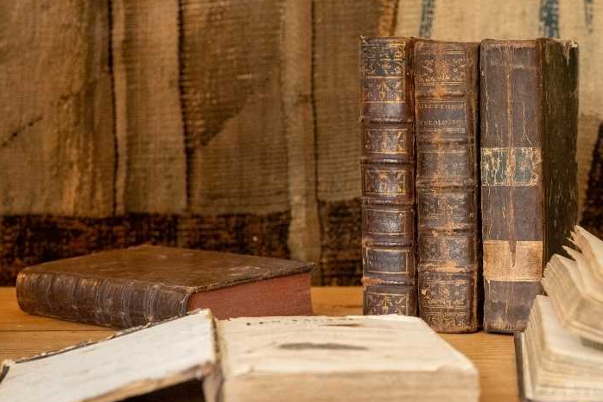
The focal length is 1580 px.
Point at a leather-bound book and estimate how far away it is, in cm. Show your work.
Location: (163, 286)
Edge pixels: (17, 288), (309, 283)
Size in pixels = sqrt((309 - 17)^2 + (288 - 283)^2) = 292 px
Physical size: about 19.2 cm
Depth = focal length * physical size / size in pixels = 1580 * 19.2 / 292 = 103.9 cm
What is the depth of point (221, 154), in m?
1.27
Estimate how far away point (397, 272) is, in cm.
103.2
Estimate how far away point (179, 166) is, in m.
1.28
